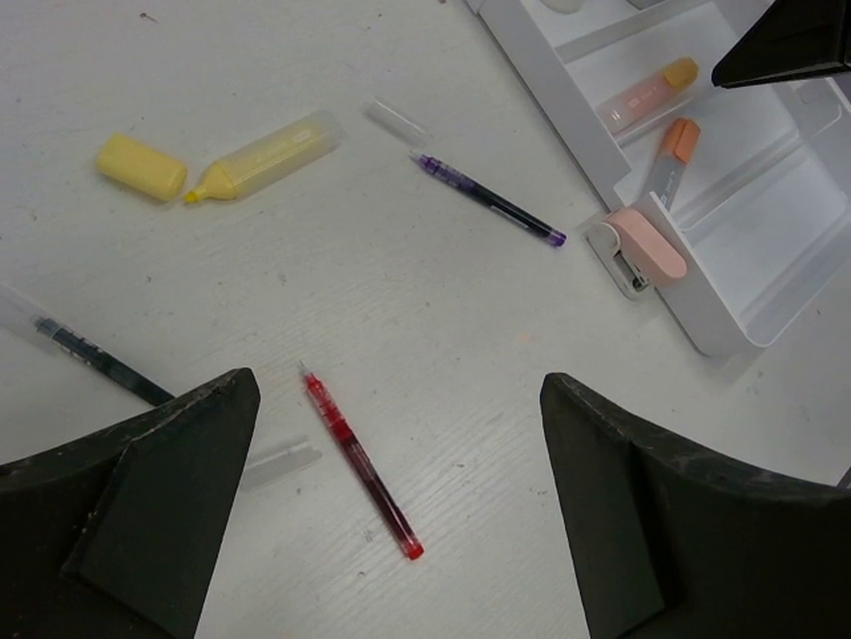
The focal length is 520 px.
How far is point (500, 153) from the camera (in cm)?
37.4
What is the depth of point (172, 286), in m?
0.28
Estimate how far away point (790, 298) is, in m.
0.42
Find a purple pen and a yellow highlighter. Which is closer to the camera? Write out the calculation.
Purple pen: pixel (432, 165), depth ≈ 34.6 cm
Yellow highlighter: pixel (279, 153), depth ≈ 30.9 cm
Depths: 30.9 < 34.6
Answer: yellow highlighter
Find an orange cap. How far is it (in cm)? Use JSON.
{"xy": [681, 139], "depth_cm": 41.2}
